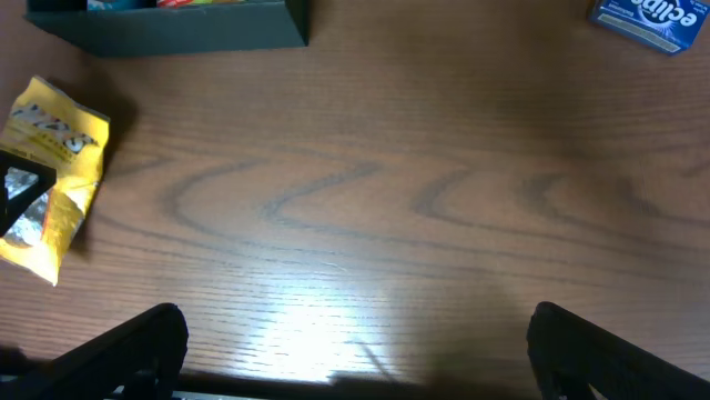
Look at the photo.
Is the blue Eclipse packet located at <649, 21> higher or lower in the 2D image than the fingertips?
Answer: Higher
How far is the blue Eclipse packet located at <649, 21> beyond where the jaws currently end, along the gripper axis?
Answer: 24.7 centimeters
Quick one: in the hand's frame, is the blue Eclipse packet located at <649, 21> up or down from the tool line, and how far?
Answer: 8.1 centimeters up
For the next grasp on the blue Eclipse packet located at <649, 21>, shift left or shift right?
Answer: Right
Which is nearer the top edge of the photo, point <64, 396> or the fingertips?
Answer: The fingertips
